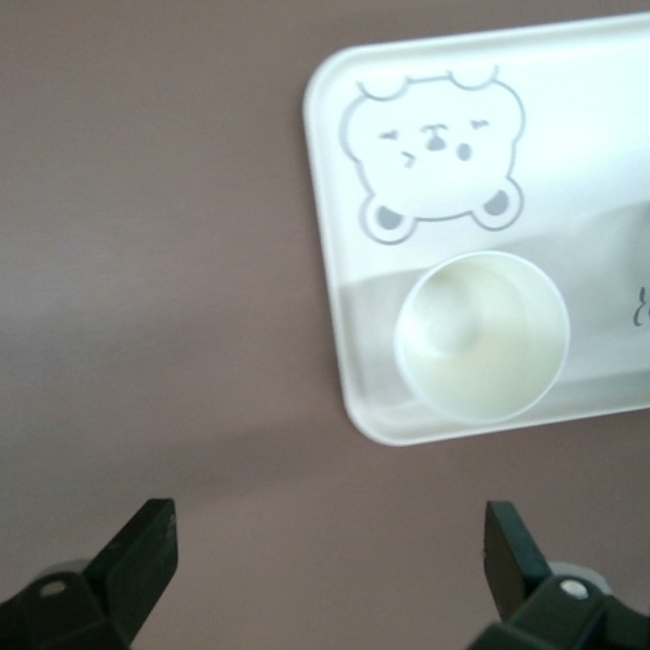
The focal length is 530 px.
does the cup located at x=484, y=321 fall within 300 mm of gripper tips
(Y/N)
Y
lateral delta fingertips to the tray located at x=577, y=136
Roughly 132 mm right.
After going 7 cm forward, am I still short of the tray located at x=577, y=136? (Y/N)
Y
